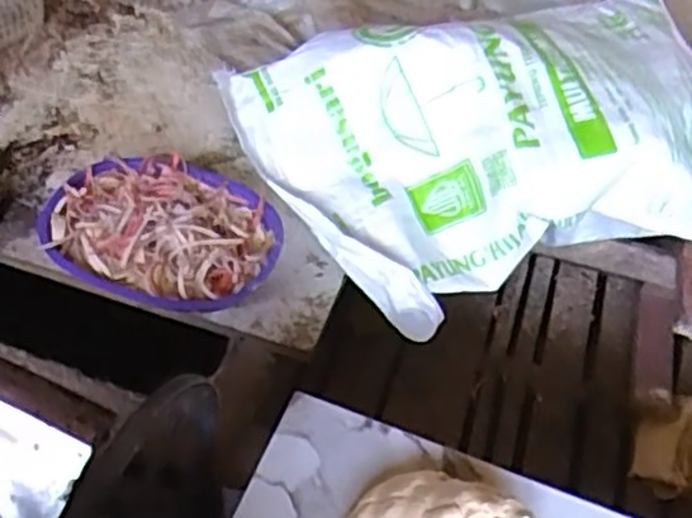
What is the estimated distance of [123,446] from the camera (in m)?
0.534

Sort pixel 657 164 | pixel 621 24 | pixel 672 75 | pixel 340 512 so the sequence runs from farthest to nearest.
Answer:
pixel 621 24 → pixel 672 75 → pixel 657 164 → pixel 340 512

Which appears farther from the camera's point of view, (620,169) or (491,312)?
(491,312)

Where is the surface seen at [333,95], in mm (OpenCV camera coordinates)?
(-16, -208, 1016)

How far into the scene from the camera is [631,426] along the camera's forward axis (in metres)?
1.104

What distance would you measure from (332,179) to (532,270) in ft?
1.362

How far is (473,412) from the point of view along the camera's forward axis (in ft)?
3.693

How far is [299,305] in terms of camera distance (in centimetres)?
99.2

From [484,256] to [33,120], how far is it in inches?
26.18

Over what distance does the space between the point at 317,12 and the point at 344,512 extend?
0.852 meters

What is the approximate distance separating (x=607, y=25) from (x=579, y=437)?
0.594 m

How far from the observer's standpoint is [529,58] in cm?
103.4

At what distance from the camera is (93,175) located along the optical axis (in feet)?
3.284

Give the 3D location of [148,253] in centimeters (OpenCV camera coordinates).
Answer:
(-23.2, -0.6, 93.2)

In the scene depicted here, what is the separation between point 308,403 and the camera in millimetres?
693

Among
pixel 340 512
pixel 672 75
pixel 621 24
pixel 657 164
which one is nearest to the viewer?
pixel 340 512

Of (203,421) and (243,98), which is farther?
(243,98)

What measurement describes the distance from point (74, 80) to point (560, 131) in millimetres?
710

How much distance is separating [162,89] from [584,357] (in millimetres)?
760

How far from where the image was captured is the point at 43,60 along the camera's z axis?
1.220 m

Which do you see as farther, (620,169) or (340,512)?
(620,169)

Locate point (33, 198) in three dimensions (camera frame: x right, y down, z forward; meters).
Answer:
(-0.422, -0.082, 1.064)

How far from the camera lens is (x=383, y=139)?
3.370 ft
